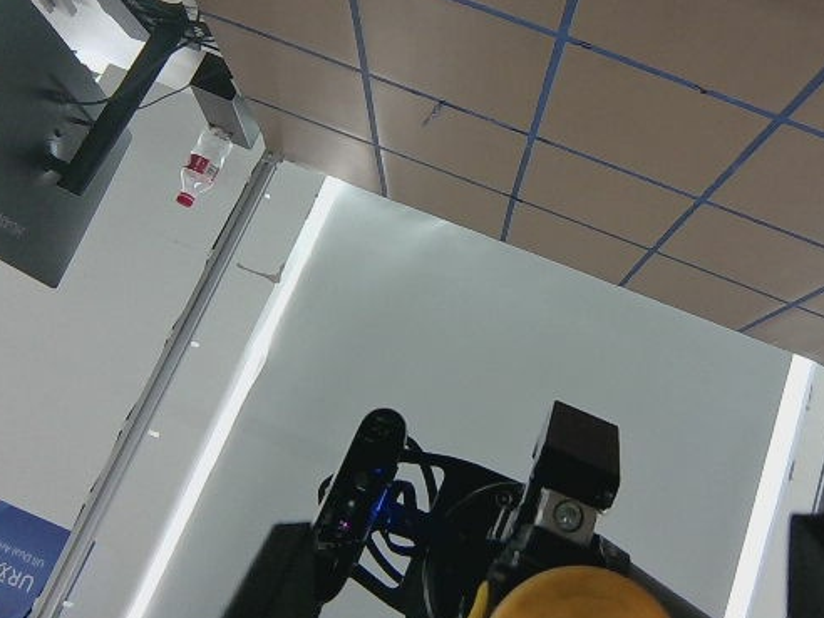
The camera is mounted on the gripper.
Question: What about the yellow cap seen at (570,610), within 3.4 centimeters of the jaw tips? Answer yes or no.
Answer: Yes.

